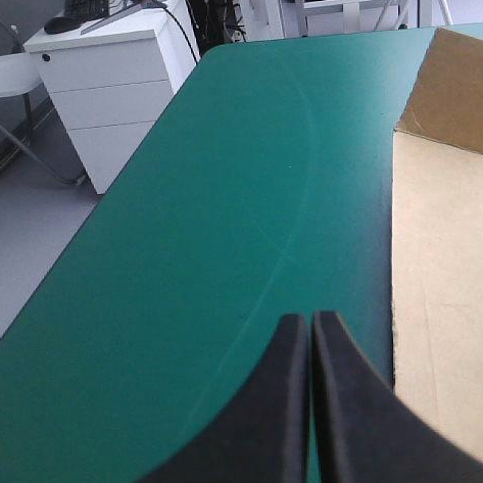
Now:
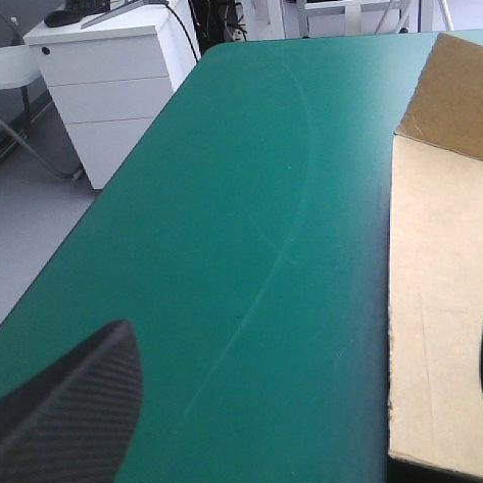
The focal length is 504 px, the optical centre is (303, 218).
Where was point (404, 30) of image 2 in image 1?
[404, 26]
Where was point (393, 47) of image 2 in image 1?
[392, 43]
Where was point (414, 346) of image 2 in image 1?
[418, 342]
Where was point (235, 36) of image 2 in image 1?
[234, 37]
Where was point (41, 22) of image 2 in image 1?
[41, 30]
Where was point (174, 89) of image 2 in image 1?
[173, 92]
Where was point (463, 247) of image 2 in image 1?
[465, 242]
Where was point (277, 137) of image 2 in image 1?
[277, 136]
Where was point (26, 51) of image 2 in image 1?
[26, 59]
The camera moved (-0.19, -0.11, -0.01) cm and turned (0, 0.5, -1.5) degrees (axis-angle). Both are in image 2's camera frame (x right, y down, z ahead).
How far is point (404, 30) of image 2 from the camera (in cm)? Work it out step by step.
In image 1: (404, 26)
Lens distortion: small
Corrected for the turn = (404, 26) rotated by (0, -0.5, 1.5) degrees = (404, 29)
Parallax in y = 29 - 30 = -1 px, too small to triangulate
Depth by eye ≈ 239.4 cm
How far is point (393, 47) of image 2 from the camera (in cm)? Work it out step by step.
In image 1: (392, 43)
Lens distortion: small
Corrected for the turn = (392, 43) rotated by (0, -0.5, 1.5) degrees = (392, 46)
Parallax in x = 392 - 393 = -1 px, too small to triangulate
Depth by eye ≈ 68.1 cm
